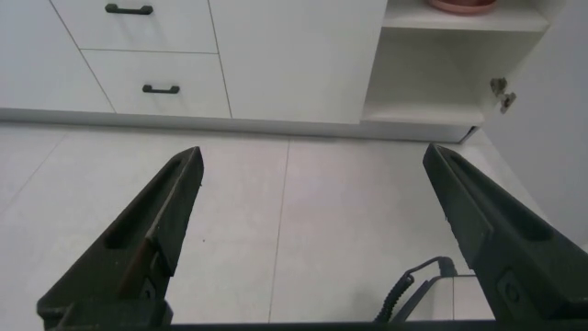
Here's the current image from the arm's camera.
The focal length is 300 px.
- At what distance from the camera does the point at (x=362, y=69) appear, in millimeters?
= 739
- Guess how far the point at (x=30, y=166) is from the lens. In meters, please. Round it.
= 0.90
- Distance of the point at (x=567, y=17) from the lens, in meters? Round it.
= 0.60
